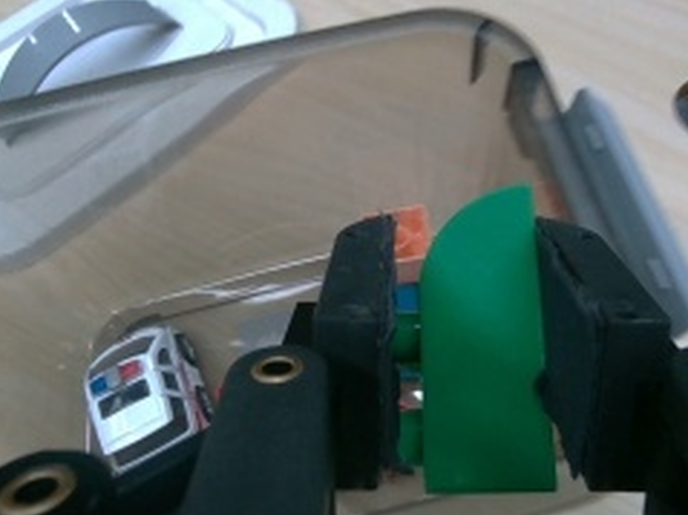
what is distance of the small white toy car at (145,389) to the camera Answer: 9.8 in.
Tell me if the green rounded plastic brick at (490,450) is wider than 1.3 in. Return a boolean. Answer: False
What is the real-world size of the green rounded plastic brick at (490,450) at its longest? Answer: 1.7 in.
